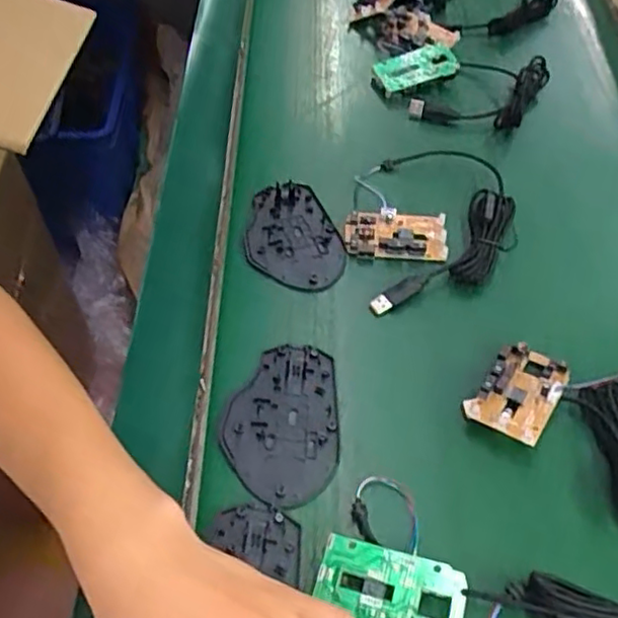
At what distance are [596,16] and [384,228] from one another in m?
0.494

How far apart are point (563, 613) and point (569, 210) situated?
392 millimetres

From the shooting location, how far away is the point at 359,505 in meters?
0.388

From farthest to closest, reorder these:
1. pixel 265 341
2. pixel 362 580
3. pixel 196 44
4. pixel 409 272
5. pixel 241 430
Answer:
pixel 196 44 > pixel 409 272 > pixel 265 341 > pixel 241 430 > pixel 362 580

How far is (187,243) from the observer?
549mm

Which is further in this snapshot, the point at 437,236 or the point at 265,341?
the point at 437,236

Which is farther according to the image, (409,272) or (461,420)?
(409,272)

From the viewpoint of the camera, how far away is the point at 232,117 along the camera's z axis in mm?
632

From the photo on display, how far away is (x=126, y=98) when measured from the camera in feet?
5.301

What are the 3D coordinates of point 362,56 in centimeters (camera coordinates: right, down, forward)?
(5.7, -27.2, 70.7)

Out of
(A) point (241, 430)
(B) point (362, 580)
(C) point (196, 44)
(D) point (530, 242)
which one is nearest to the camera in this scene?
(B) point (362, 580)

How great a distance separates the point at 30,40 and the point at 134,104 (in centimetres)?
79.5

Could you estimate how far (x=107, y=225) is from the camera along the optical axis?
146.8 cm

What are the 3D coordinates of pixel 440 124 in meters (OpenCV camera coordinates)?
(0.127, -0.179, 0.635)

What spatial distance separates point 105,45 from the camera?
1.628 metres

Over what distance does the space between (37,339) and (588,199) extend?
50.0 cm

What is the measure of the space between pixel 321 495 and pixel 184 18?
1.412 meters

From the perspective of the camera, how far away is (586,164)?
64.7cm

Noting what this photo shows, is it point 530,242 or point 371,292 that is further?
point 530,242

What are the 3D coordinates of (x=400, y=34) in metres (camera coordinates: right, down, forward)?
(0.103, -0.307, 0.736)

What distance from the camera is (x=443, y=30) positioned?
0.716m

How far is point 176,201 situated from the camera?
1.893 ft

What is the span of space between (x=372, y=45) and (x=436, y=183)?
23.7cm
